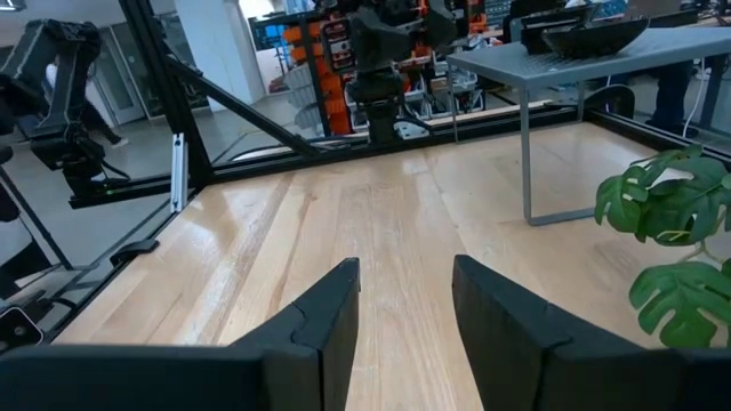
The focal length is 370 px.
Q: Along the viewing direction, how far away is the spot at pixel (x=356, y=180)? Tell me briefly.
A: 59.1 centimetres or so.
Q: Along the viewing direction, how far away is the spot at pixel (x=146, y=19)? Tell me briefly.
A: 57.6 centimetres or so.
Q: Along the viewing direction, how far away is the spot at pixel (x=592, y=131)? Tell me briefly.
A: 60.3 centimetres or so.
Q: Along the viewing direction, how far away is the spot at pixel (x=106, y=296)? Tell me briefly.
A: 41.1 centimetres or so.
